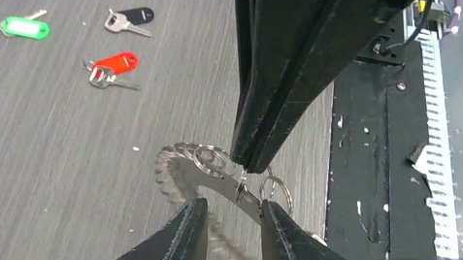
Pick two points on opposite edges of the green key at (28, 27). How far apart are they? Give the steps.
Physical span: about 4.9 cm
Opposite edges: (2, 23), (48, 31)
Apparent span = sqrt((48 - 2)^2 + (31 - 23)^2) = 47 px
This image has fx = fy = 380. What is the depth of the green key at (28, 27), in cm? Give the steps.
Distance from the camera = focal length * physical span / apparent span = 380 * 4.9 / 47 = 39.6 cm
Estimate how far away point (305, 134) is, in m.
0.392
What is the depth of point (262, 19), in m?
0.106
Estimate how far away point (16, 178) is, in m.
0.342
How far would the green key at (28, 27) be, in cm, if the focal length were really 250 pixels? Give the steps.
Distance from the camera = focal length * physical span / apparent span = 250 * 4.9 / 47 = 26.1 cm
